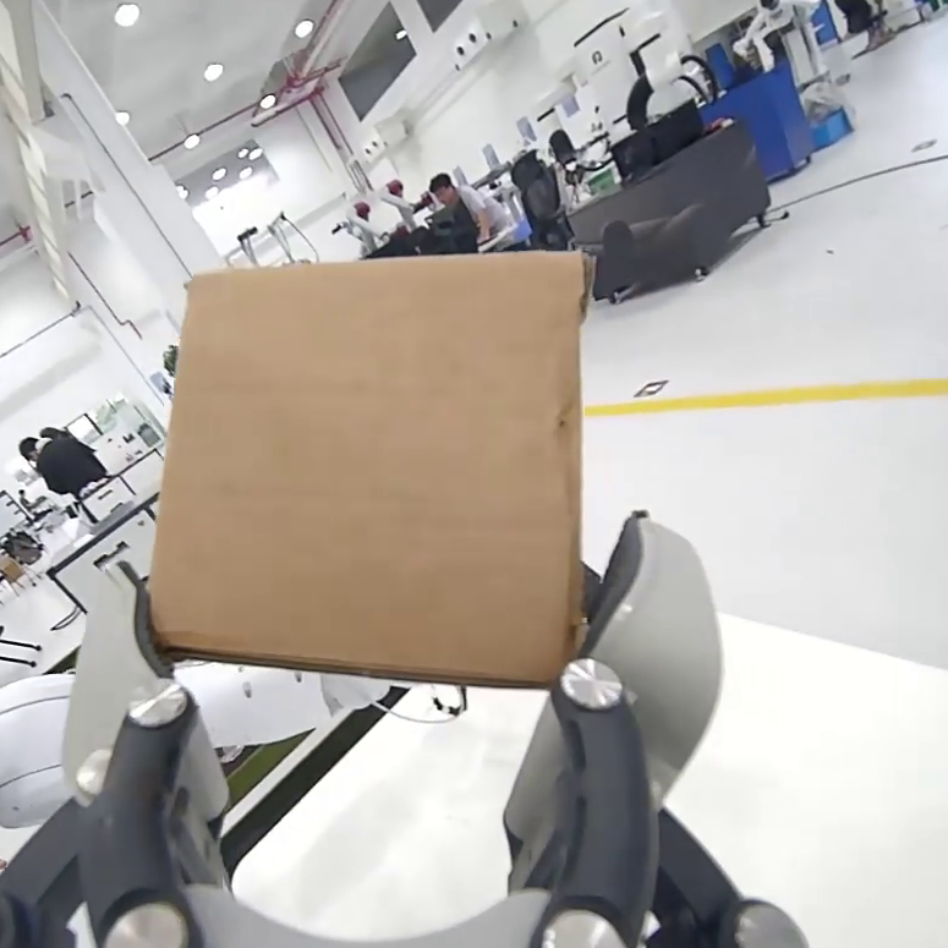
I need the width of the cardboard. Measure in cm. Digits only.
7
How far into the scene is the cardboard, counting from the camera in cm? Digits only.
10
